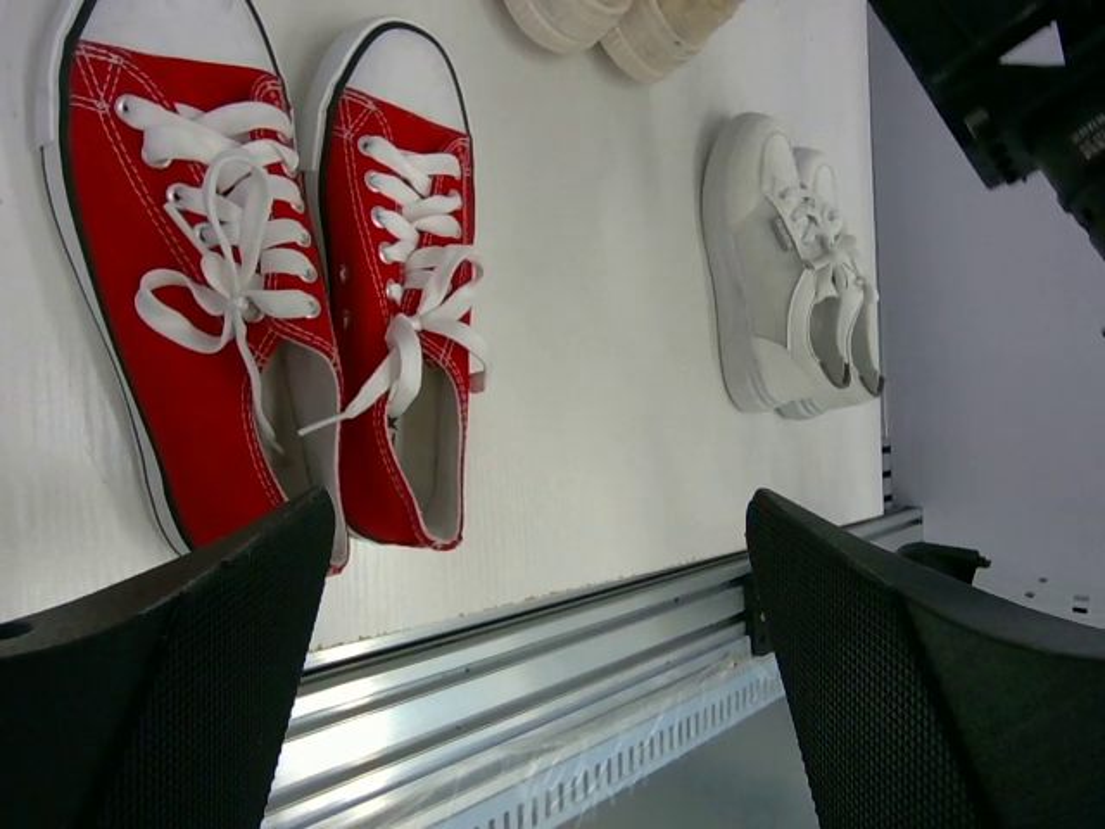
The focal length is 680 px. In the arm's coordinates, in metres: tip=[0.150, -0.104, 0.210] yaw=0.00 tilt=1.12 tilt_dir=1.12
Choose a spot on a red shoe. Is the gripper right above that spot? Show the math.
Red shoe: pixel (170, 163)
Where the gripper would land: (277, 483)
Gap right in the image ≈ -0.043 m
Gap up in the image ≈ 0.114 m
Image right, in the arm's axes = (cos(yaw), sin(yaw)) = (cos(0.00), sin(0.00)) = (1.000, 0.000)
Image up, in the arm's axes = (-sin(yaw), cos(yaw)) = (0.000, 1.000)
Move = gap right * image right + gap up * image up = -0.043 * (1.000, 0.000) + 0.114 * (0.000, 1.000) = (-0.043, 0.114) m
Goal = tip + move = (0.150, -0.104) + (-0.043, 0.114) = (0.107, 0.010) m
Distance to move = sqrt((-0.043)^2 + 0.114^2) = 0.122 m
Lined up (within 0.02 m)? 0.122 >= 0.02, so no
